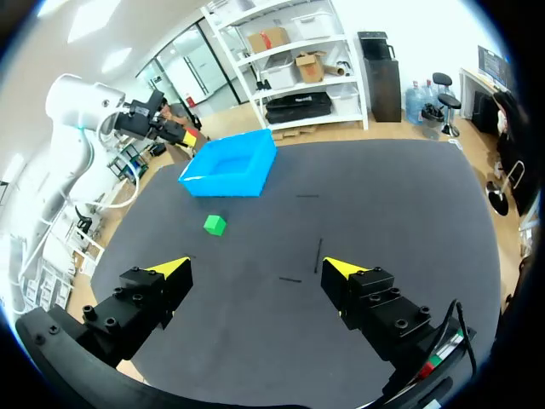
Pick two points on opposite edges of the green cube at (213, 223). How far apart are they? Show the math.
Physical span ≈ 4.3 cm
Edge pixels: (206, 220), (225, 229)
Span in pixels = √((225 - 206)² + (229 - 220)²) = 21 px
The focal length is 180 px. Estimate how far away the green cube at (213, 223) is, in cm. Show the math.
Depth = focal length × physical span / span in pixels = 180 × 4.3 / 21 = 36.9 cm
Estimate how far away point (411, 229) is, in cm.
21.2
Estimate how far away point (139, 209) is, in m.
0.607
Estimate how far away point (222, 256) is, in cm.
32.7
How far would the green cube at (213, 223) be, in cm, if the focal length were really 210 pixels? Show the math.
Depth = focal length × physical span / span in pixels = 210 × 4.3 / 21 = 43.0 cm
